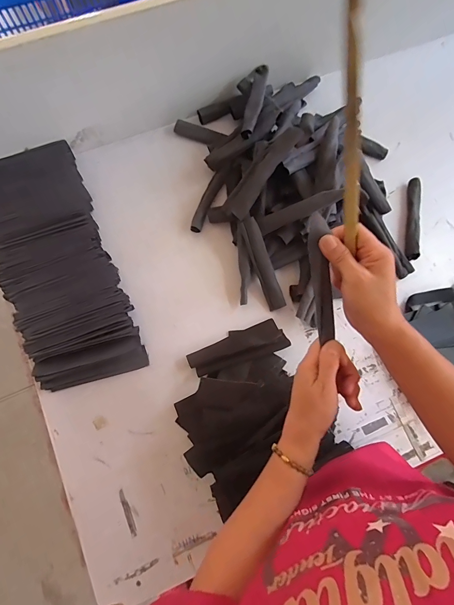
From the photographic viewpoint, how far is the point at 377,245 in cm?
35.4

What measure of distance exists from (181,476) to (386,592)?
444 mm

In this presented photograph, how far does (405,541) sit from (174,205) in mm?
657

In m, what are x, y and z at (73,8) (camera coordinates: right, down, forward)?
(-0.412, -0.788, 0.880)

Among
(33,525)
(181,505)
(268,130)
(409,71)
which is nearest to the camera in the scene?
(181,505)

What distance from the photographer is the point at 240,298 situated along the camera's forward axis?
678mm

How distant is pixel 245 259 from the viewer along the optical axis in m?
0.67

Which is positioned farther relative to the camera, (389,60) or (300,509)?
(389,60)

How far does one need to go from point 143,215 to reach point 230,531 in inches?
23.21

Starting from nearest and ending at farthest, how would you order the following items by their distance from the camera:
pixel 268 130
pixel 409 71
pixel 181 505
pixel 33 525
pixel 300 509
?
pixel 300 509, pixel 181 505, pixel 268 130, pixel 409 71, pixel 33 525

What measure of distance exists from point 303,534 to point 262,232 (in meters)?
0.50

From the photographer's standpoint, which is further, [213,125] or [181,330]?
[213,125]

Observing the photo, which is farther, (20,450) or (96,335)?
(20,450)

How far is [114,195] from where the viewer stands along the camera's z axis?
71.7 cm

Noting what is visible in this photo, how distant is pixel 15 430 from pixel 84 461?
1.05m

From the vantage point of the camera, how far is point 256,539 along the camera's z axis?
34.6 centimetres

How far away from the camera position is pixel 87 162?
0.72 metres

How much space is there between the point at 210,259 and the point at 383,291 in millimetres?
406

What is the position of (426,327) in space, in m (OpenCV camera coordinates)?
(0.408, 0.051, 0.674)

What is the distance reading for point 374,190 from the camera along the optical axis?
26.39 inches

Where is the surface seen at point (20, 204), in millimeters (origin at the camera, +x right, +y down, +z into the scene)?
(-422, -200, 672)

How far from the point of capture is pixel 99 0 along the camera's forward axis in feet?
2.85

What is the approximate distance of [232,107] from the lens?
2.424 feet
